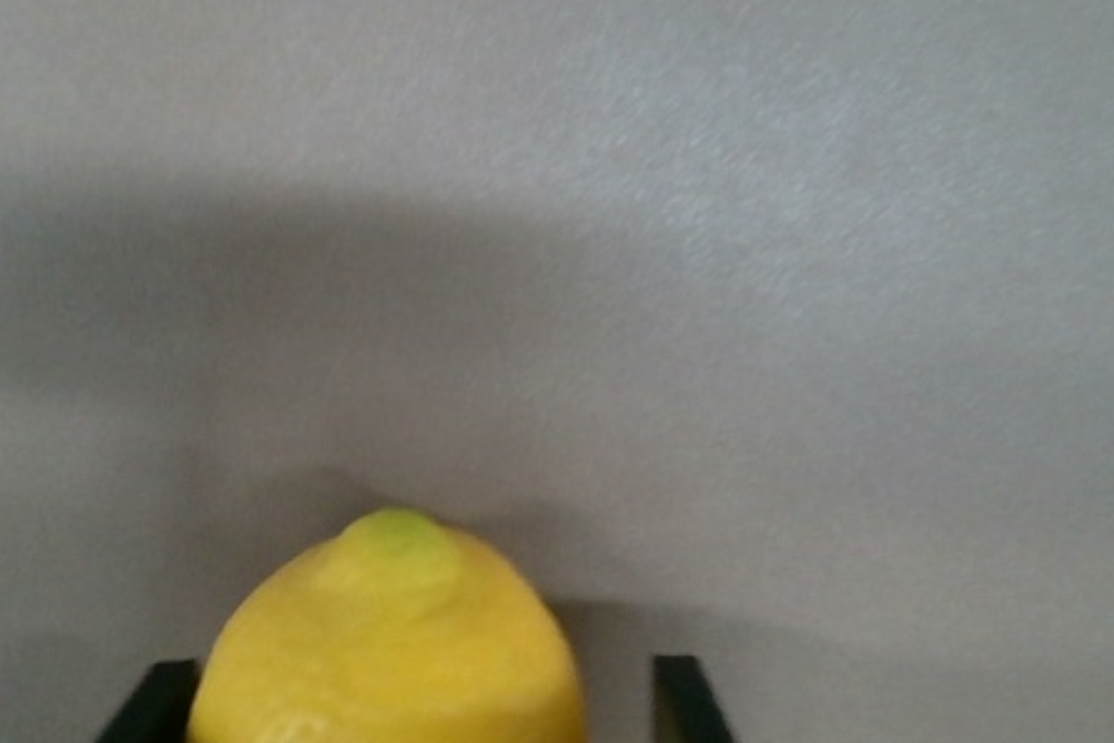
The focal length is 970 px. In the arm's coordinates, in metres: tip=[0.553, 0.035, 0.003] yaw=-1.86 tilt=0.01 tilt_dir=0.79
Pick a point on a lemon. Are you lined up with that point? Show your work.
Lemon: pixel (385, 739)
Spot straight below the gripper: (426, 691)
Gap right in the image ≈ -0.003 m
Gap up in the image ≈ 0.013 m (measured parallel to the ground, though from here the point appears below the landing spot)
Image right, in the arm's axes = (cos(yaw), sin(yaw)) = (cos(-1.86), sin(-1.86)) = (-0.285, -0.958)
Image up, in the arm's axes = (-sin(yaw), cos(yaw)) = (0.958, -0.285)
Move = gap right × image right + gap up × image up = -0.003 × (-0.285, -0.958) + 0.013 × (0.958, -0.285) = (0.013, -0.001) m
New position = tip + move = (0.553, 0.035) + (0.013, -0.001) = (0.566, 0.034) m
Length of the move = √(0.013² + (-0.001)²) = 0.013 m
Lined up (within 0.02 m)? 0.013 < 0.02, so yes
